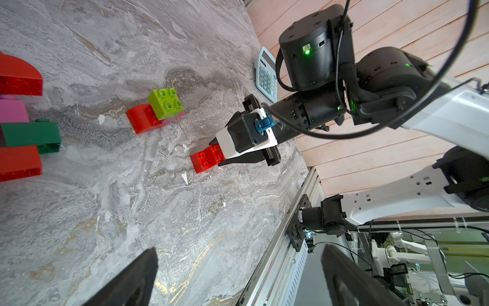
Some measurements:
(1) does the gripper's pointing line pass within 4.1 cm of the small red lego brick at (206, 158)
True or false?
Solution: false
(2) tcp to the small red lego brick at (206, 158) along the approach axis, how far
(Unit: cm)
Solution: Around 19.3 cm to go.
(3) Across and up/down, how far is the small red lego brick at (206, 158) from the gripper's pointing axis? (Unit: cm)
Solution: The gripper should go 5.7 cm left and 4.5 cm down.
